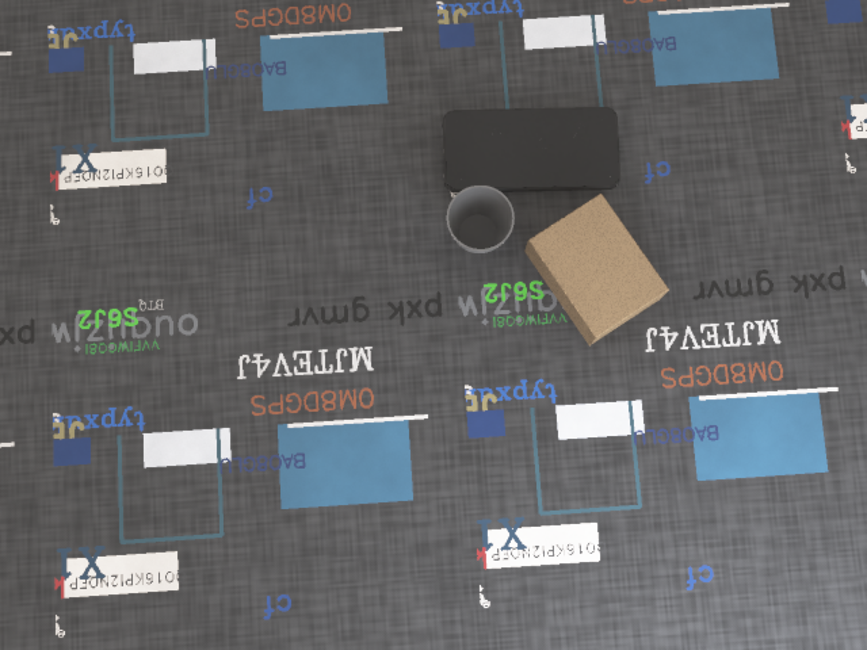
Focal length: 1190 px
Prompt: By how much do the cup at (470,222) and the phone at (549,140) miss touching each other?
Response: 1.6 centimeters

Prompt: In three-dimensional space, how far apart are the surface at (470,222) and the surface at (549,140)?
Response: 9.9 centimeters

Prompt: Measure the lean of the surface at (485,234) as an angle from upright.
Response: 90°

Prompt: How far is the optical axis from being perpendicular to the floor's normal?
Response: 80°

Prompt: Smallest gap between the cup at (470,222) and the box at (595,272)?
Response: 1.6 centimeters

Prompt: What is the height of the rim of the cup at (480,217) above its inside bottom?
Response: 4.8 centimeters

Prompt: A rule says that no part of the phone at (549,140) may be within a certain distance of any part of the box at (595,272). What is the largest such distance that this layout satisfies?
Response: 1.4 centimeters

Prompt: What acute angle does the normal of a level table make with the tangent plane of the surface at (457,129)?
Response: 90°

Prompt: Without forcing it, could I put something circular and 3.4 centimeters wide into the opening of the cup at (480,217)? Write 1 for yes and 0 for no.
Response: 1

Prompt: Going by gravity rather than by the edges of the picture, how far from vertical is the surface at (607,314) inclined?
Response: 90°

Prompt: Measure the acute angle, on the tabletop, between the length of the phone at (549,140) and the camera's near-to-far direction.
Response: 88°

